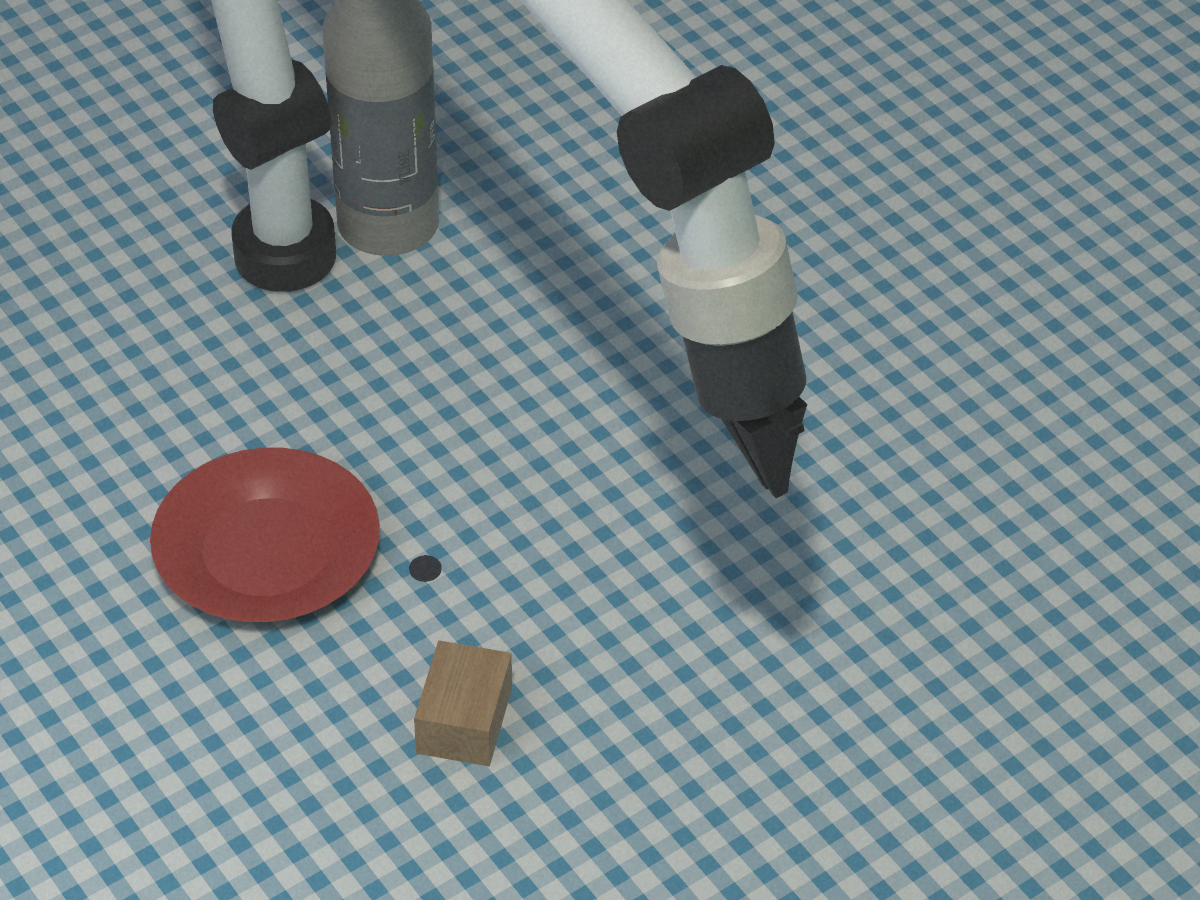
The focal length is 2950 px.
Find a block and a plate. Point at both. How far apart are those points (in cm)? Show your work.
Block: pixel (463, 703), depth ≈ 185.2 cm
Plate: pixel (264, 534), depth ≈ 198.5 cm
Difference across the image ≈ 17.3 cm
Depth difference = 198.5 - 185.2 = 13.3 cm
Total distance = √(difference across the image² + depth difference²) = √(17.3² + 13.3²) = 21.8 cm
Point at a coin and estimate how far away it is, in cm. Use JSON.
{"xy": [425, 568], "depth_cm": 197.0}
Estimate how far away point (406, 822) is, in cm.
183.6
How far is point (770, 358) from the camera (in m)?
1.611
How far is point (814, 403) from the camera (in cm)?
207.7
